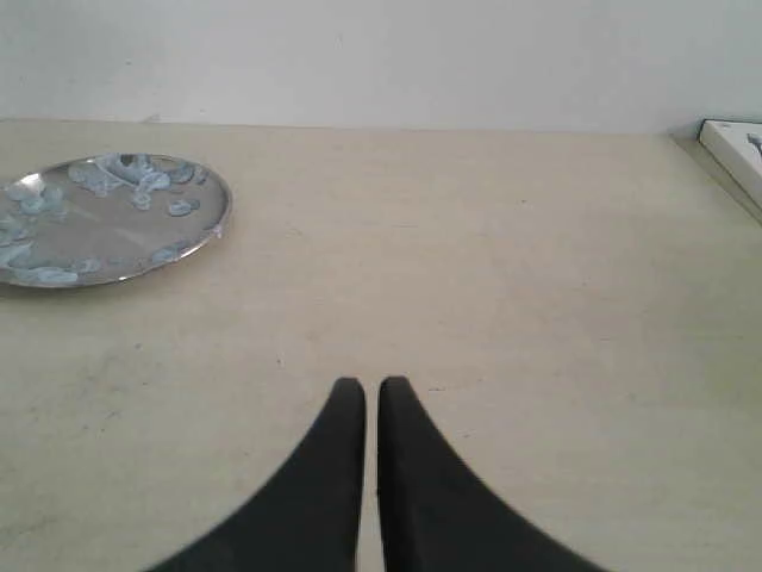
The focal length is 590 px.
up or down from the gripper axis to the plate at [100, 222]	down
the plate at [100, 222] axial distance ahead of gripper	361 mm
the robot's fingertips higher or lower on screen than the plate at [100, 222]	lower
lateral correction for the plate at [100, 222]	left
